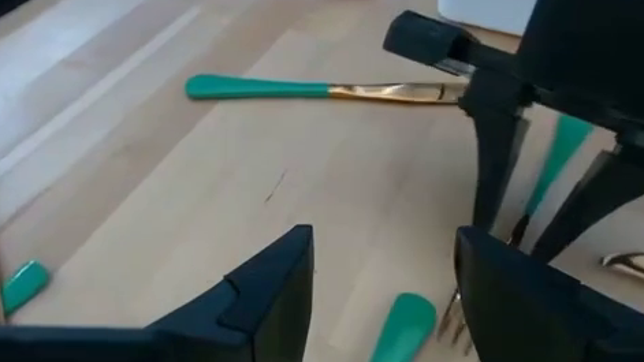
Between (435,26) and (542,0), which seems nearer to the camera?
(542,0)

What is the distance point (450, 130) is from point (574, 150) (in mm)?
75

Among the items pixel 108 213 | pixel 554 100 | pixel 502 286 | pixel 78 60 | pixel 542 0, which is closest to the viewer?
pixel 502 286

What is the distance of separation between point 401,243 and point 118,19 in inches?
12.12

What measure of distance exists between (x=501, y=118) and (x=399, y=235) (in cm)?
7.9

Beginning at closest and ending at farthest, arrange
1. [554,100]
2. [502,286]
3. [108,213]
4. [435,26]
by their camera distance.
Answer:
[502,286]
[554,100]
[435,26]
[108,213]

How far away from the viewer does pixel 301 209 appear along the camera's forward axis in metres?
0.247

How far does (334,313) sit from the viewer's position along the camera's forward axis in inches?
8.28

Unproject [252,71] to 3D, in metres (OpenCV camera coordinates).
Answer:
(-0.051, -0.080, 0.324)

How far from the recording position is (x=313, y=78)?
31.6 centimetres

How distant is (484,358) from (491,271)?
0.019 meters

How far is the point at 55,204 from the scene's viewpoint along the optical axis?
257 mm

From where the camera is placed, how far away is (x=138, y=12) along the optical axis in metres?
0.380

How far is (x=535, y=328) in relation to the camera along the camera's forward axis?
0.069 m

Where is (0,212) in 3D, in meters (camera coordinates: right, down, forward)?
(-0.184, 0.018, 0.255)

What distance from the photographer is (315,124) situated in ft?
0.941

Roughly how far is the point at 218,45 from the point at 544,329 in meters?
0.329

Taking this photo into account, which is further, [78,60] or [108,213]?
[78,60]

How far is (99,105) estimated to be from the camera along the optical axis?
30.8 cm

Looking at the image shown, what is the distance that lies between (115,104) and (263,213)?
146 mm

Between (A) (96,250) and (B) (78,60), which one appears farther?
(B) (78,60)

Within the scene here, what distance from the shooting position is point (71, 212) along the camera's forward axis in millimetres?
253

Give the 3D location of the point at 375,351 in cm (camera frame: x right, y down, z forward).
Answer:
(2.4, 7.5, 19.7)
